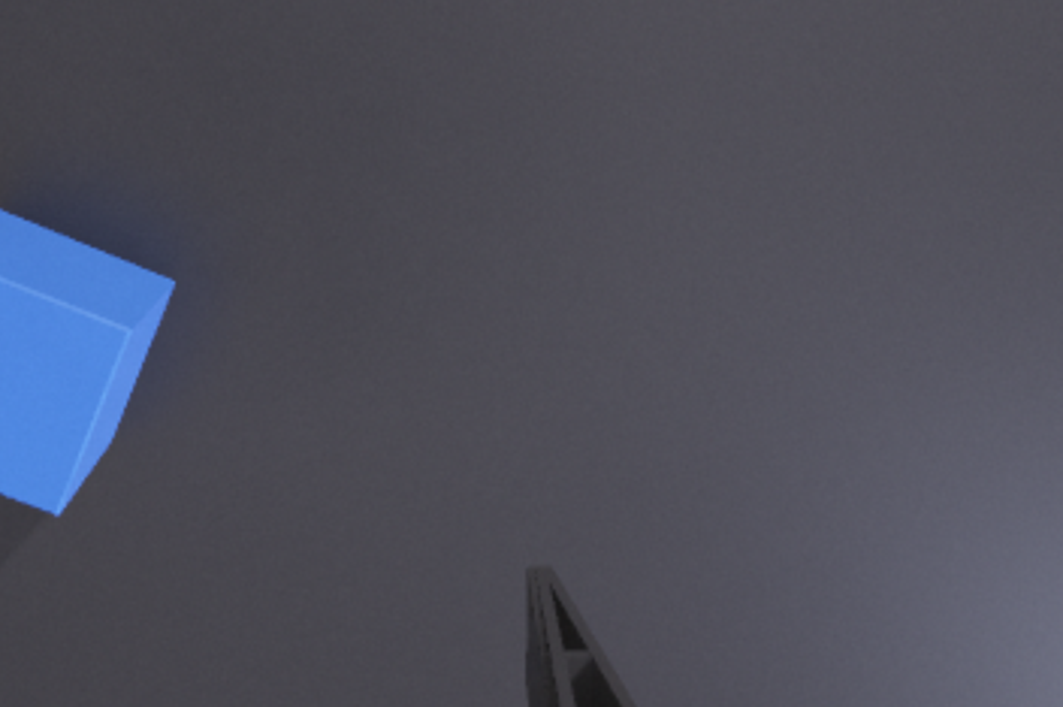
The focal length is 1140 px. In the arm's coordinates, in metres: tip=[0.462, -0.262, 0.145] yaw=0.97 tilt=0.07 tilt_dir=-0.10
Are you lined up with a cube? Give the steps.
Cube: at (13, 358)
Going straight down, the gripper lands at: (311, 397)
Error right in the picture: about -0.050 m
Error up in the picture: about 0.022 m
Picture right, in the arm's axes = (cos(yaw), sin(yaw)) = (cos(0.97), sin(0.97)) = (0.565, 0.825)
Picture up, in the arm's axes = (-sin(yaw), cos(yaw)) = (-0.825, 0.565)
Move = error right * picture right + error up * picture up = -0.050 * (0.565, 0.825) + 0.022 * (-0.825, 0.565) = (-0.046, -0.029) m
Goal = tip + move = (0.462, -0.262) + (-0.046, -0.029) = (0.416, -0.291) m
Length of the move = sqrt((-0.046)^2 + (-0.029)^2) = 0.054 m
Lined up (within 0.02 m)? 0.054 >= 0.02, so no
